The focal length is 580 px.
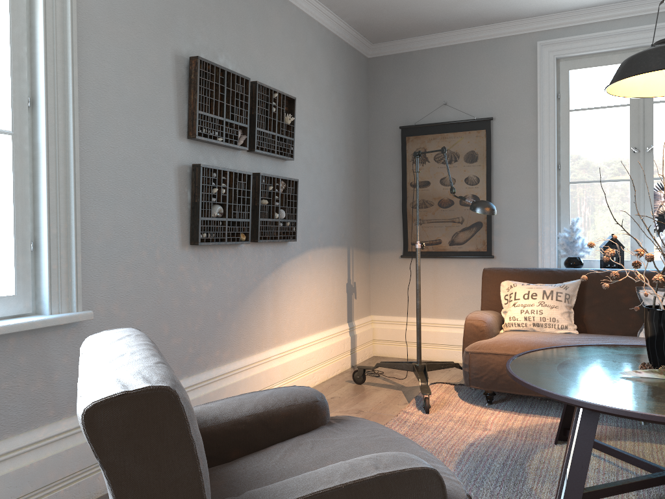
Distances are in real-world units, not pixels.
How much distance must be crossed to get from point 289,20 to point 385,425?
2665 millimetres

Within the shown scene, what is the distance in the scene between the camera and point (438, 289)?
490 centimetres

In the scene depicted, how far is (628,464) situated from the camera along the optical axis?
2.62 m

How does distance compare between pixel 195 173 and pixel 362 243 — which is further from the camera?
pixel 362 243

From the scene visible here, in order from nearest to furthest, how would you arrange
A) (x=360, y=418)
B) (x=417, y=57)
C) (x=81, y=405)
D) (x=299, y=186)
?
(x=81, y=405) → (x=360, y=418) → (x=299, y=186) → (x=417, y=57)

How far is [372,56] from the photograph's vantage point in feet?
16.8

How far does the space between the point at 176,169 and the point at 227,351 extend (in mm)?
1060

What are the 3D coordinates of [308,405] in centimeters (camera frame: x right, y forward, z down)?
(-8, 186, 52)

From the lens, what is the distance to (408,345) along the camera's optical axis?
4982 mm

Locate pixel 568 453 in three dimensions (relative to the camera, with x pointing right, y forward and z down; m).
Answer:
(0.87, 2.12, 0.77)

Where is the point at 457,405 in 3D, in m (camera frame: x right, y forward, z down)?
(0.76, 3.49, 0.97)

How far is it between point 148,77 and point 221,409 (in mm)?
1656

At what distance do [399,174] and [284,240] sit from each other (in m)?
1.70

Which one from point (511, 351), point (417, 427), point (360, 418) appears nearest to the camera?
point (360, 418)

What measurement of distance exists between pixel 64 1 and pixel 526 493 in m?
2.68

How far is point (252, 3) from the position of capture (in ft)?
11.4

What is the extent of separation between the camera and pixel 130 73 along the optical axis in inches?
102

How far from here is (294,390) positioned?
6.31 ft

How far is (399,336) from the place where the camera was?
5.01 m

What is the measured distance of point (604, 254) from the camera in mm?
2389

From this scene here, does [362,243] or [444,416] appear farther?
[362,243]

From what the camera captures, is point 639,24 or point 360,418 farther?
point 639,24

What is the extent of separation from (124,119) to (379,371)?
2804 millimetres
